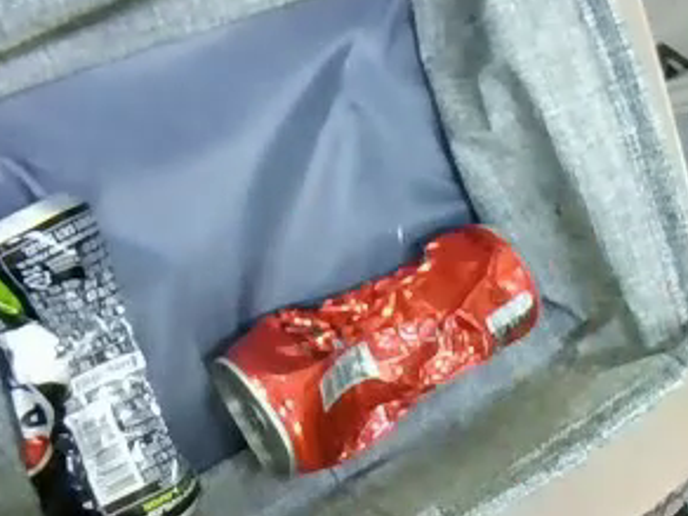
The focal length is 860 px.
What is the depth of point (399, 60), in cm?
35.0
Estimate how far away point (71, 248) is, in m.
0.252
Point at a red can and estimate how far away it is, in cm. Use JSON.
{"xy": [378, 347], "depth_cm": 30.8}
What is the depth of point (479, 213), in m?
0.372
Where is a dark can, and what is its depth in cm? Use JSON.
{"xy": [81, 375], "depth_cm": 25.8}
